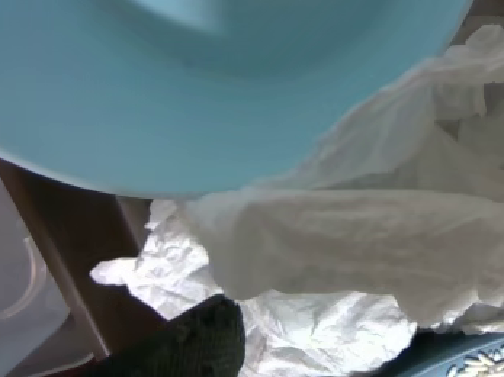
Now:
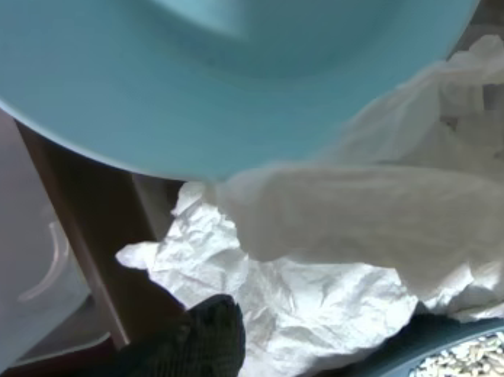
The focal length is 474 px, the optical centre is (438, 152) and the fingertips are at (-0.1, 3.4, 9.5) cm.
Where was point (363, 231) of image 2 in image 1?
[355, 264]
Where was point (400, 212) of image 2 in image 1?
[396, 243]
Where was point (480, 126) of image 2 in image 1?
[483, 131]
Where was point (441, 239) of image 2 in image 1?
[444, 271]
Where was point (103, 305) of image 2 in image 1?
[85, 323]
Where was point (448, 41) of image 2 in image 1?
[443, 34]
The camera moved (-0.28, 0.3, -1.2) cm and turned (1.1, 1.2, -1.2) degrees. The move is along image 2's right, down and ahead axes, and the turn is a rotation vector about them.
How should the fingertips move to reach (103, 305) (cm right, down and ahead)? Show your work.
Same point in image 1: (85, 323)
Lens distortion: small
Corrected for the turn = (85, 323) rotated by (-1.1, -1.2, 1.2) degrees = (63, 328)
Parallax in x = 63 - 103 = -40 px
Pixels from centre = 63 - 438 = -375 px
Depth = (focal length * move right - pixels from centre * move ahead) / parallax = (474 * (-0.28) - (-375) * (-1.2)) / (-40) = (-132.72 - 450) / (-40) = -582.72 / (-40) = 14.6 cm
Right of the camera: about -10.5 cm
Down from the camera: about 4.8 cm
Offset = (right, down, depth) - fingertips = (-10.5, 4.8, 14.6) - (-0.1, 3.4, 9.5) = (-10.4, 1.4, 5.1) cm
If I closed now, would that point be between the fingertips? no
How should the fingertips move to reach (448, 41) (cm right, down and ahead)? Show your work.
Same point in image 1: (443, 34)
Lens distortion: small, but there's too little parallax to triangulate reliably
Estimated depth: about 9.0 cm
Right of the camera = (x - centre x) * depth / focal length = (448 - 438) * 9.0 / 474 = 0.2 cm
Down from the camera = (y - centre y) * depth / focal length = (41 - 152) * 9.0 / 474 = -2.1 cm
Offset = (right, down, depth) - fingertips = (0.2, -2.1, 9.0) - (-0.1, 3.4, 9.5) = (0.3, -5.5, -0.5) cm
If I closed now, would that point be between the fingertips? no
